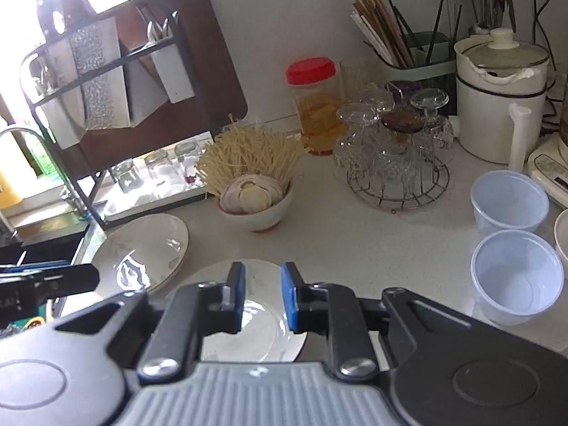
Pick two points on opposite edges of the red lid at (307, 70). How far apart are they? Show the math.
True size ≈ 9.3 cm
Opposite edges: (286, 76), (335, 64)
Size in the image = √((335 − 286)² + (76 − 64)²) = 50 px
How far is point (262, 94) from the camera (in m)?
0.680
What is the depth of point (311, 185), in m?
0.582
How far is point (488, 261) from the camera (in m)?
0.323
